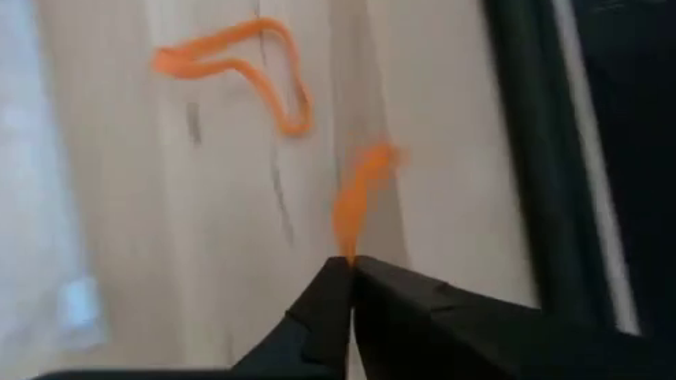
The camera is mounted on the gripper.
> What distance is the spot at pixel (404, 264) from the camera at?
about 17 cm
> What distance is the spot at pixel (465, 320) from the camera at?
about 6 cm
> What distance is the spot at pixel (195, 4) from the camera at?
about 17 cm
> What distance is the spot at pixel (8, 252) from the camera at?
about 14 cm
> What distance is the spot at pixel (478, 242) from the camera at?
about 18 cm
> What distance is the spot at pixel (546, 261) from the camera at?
about 18 cm
